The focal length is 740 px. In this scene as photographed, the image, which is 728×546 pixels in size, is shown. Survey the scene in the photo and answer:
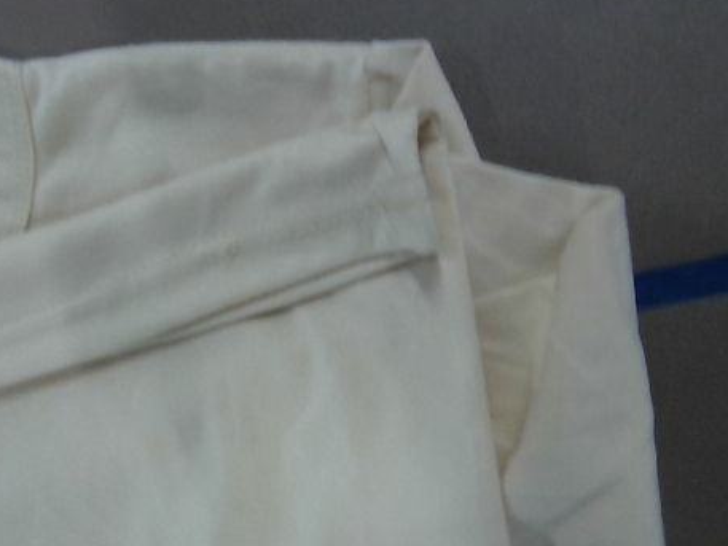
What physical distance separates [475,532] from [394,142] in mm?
105

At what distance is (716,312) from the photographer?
0.617 feet

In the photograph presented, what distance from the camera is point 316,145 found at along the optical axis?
0.205 meters

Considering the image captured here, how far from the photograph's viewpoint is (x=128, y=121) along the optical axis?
0.226 metres

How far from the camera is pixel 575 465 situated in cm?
17.4

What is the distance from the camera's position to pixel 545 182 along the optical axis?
0.179m

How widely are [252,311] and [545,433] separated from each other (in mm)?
88

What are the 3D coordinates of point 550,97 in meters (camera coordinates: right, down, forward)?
(0.049, -0.046, 0.195)

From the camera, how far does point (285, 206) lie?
0.206 m

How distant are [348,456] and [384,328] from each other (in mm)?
38

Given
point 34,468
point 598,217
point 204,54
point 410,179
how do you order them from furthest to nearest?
point 34,468
point 204,54
point 410,179
point 598,217

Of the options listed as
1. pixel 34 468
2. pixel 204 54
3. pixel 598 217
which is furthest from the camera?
pixel 34 468

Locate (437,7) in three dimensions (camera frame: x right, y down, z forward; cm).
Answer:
(2.0, -7.2, 20.1)

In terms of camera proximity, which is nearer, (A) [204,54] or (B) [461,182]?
(B) [461,182]

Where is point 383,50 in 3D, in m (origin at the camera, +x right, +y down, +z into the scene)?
(0.005, -0.060, 0.198)

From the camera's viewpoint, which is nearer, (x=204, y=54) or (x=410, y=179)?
(x=410, y=179)

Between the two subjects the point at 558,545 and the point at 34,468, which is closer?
the point at 558,545

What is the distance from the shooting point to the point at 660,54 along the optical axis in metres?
0.188

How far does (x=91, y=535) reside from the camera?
23.4 cm

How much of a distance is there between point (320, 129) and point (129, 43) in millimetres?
70

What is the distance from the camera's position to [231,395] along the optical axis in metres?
0.217

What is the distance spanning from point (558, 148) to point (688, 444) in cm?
8.4

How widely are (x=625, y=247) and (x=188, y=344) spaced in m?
0.127
